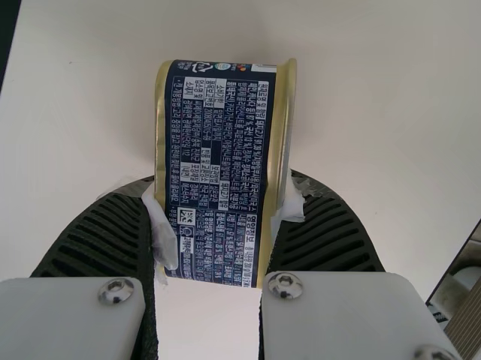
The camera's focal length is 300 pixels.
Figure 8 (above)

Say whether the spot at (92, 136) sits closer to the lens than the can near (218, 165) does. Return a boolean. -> false
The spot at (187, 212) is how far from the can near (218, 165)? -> 2.0 cm
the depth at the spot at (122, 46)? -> 15.3 cm
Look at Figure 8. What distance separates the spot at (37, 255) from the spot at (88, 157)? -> 7.9 cm
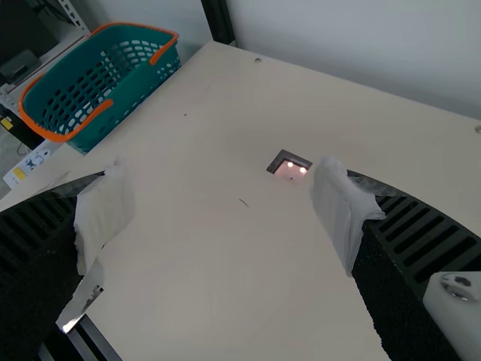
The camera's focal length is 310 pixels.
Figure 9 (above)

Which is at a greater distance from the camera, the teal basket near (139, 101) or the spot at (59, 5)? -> the spot at (59, 5)
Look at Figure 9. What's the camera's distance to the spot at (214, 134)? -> 59.6 cm
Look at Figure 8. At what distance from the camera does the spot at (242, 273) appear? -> 10.6 cm
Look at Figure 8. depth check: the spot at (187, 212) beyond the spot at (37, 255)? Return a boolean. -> false
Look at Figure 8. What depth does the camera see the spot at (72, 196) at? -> 17.7 cm
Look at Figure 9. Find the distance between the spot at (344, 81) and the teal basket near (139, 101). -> 45.0 cm
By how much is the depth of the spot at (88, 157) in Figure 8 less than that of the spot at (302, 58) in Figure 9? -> 50.7 cm
